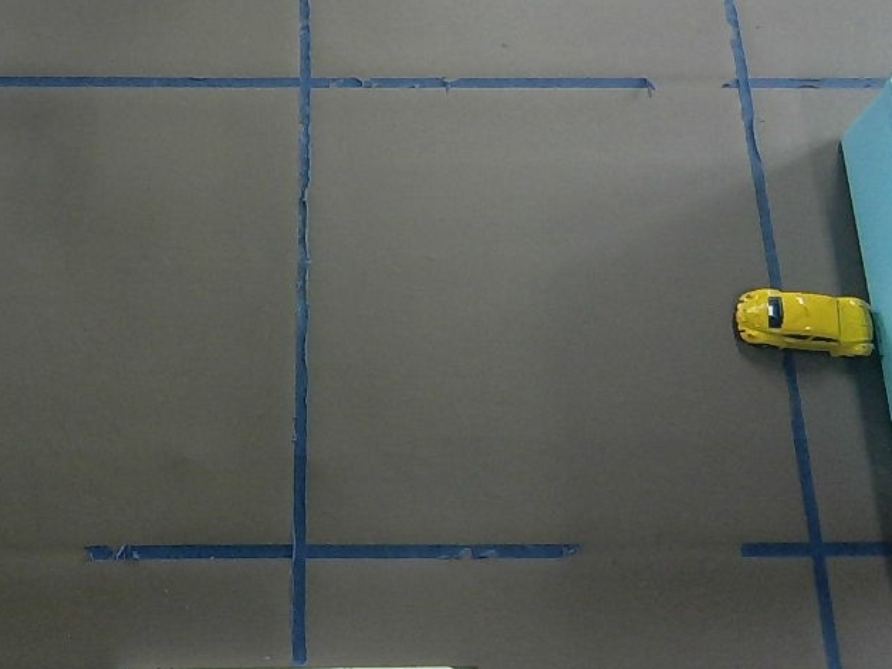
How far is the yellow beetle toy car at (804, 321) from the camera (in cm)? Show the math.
Real span ≈ 11.0 cm
Edge pixels: (733, 313), (874, 329)
Apparent span = √((874 - 733)² + (329 - 313)²) = 142 px
Focal length ≈ 990 px
Depth = focal length · real span / apparent span = 990 · 11.0 / 142 = 76.7 cm
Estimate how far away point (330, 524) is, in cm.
76.2
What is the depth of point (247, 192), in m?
0.858
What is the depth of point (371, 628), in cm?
73.7
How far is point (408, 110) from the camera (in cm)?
89.1
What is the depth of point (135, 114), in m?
0.890
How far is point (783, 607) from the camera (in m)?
0.744
